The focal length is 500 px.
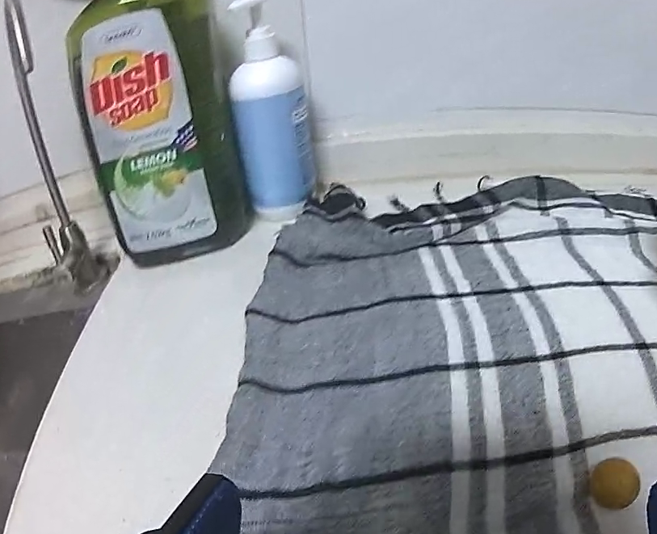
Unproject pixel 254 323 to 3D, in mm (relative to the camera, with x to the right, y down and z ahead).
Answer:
(-46, 34, 303)

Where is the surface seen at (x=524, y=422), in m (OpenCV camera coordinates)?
(0.093, 0.075, 0.218)

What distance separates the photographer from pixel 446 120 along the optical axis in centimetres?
44.2

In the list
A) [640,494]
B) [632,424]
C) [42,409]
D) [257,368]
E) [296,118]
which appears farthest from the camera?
[296,118]

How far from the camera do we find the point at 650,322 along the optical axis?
0.846 feet

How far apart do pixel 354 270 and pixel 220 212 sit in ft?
0.401

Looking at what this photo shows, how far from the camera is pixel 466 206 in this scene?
37.5cm

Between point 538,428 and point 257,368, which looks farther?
point 257,368

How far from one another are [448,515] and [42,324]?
380mm

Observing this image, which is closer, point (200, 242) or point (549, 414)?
point (549, 414)

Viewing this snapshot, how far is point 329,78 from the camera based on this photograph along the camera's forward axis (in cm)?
42.7

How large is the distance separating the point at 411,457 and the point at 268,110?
10.71 inches

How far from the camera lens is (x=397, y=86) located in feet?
1.403

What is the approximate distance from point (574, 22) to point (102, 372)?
476 mm

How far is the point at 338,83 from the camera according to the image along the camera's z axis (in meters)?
0.429

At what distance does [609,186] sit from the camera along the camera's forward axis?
0.416 meters

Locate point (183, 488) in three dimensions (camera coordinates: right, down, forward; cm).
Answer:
(-7.6, 10.4, 22.1)

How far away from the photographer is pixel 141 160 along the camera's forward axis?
344 mm

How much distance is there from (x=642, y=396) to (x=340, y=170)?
0.326 metres

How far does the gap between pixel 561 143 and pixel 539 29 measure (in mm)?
115

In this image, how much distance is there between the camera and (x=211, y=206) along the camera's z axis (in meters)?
0.378

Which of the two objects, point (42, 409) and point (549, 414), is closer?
point (549, 414)

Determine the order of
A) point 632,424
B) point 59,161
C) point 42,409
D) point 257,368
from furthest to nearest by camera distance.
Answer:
point 59,161, point 42,409, point 257,368, point 632,424
